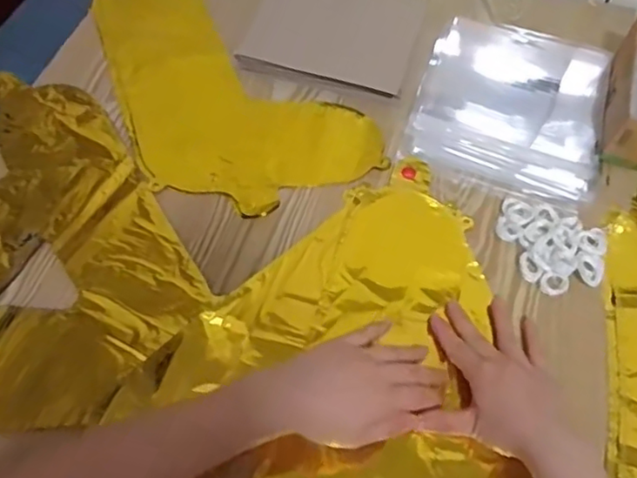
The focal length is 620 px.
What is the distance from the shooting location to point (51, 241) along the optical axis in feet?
1.917

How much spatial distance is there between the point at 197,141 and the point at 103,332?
0.219 m

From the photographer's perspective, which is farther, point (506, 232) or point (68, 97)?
point (68, 97)

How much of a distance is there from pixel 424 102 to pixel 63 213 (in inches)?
15.84

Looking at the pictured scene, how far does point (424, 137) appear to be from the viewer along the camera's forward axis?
2.202 feet

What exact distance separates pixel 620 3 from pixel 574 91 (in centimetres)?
20.5

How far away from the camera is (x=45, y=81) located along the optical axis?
690 millimetres

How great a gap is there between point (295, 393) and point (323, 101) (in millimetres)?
359

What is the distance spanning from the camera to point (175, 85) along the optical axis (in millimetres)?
692

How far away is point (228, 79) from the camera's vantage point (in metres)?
0.702

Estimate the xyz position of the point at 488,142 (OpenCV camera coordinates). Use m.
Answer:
(0.192, -0.109, 0.682)

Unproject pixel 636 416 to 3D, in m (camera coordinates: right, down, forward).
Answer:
(0.267, 0.148, 0.522)

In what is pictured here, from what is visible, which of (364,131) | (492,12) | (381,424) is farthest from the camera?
(492,12)

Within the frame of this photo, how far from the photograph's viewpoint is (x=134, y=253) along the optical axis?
579 millimetres

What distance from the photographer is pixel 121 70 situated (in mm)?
698

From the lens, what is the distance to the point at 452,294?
0.573 meters

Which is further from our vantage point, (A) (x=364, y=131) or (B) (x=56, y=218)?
(A) (x=364, y=131)

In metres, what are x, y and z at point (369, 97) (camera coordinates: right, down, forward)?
(0.059, -0.164, 0.696)

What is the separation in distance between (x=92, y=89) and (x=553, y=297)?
53.0 cm

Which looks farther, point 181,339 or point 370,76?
point 370,76

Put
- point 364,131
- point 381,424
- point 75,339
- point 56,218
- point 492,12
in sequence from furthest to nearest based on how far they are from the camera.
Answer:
point 492,12, point 364,131, point 56,218, point 75,339, point 381,424

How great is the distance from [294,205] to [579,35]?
470 mm

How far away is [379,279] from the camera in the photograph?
1.896 feet
